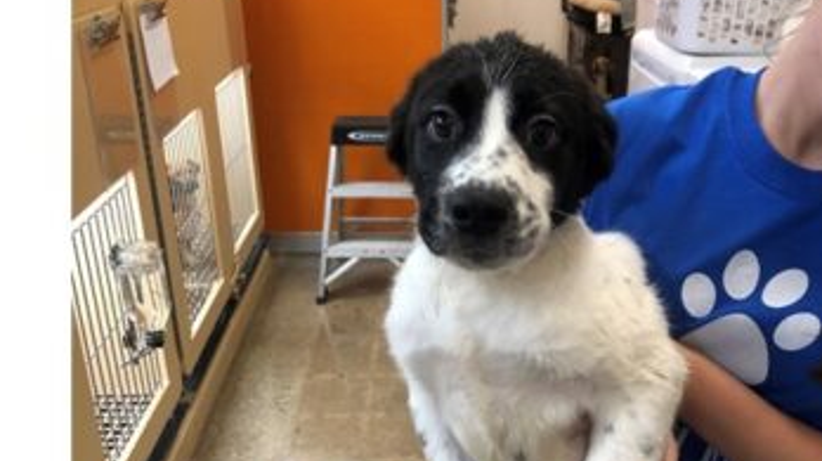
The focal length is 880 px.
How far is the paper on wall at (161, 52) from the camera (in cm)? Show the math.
Edges: (146, 11), (162, 89)
Real size ~ 21.8 cm
Size in the image = sqrt((162 - 146)**2 + (89 - 11)**2) = 80 px
Distance = focal length * real size / size in the image = 880 * 21.8 / 80 = 239.8 cm
